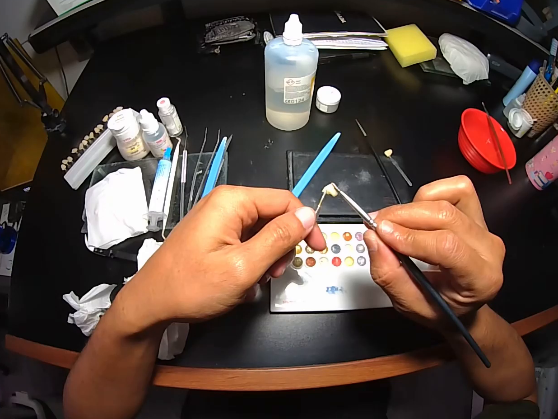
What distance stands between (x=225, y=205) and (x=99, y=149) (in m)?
0.30

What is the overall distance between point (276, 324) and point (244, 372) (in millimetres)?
60

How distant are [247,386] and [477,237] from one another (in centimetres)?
24.0

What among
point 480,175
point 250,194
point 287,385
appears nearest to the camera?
point 250,194

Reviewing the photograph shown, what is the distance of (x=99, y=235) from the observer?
11.20 inches

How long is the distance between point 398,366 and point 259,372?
0.15 m

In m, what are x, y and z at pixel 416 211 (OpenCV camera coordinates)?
(0.085, 0.000, 0.157)

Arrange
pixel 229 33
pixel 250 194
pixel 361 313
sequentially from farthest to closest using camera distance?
pixel 229 33 → pixel 361 313 → pixel 250 194

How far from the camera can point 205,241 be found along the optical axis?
0.498ft

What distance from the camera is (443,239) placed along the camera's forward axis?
13.5cm

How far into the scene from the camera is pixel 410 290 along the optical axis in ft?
0.54

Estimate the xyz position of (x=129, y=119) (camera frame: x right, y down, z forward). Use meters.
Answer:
(-0.183, -0.116, 0.295)

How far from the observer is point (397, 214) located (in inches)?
6.43

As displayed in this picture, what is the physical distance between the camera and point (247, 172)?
33.4 cm

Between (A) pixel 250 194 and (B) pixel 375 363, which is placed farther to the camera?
(B) pixel 375 363

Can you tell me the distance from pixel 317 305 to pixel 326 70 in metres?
0.37

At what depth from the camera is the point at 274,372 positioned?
241 millimetres

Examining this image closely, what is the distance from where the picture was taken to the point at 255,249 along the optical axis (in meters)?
0.15

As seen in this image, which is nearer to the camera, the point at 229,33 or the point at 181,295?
the point at 181,295

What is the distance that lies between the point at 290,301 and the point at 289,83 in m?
0.23

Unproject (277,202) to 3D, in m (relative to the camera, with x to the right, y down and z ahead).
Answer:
(-0.001, -0.005, 0.183)

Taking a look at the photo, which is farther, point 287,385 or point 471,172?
point 471,172

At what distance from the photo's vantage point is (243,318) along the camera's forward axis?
0.26 m
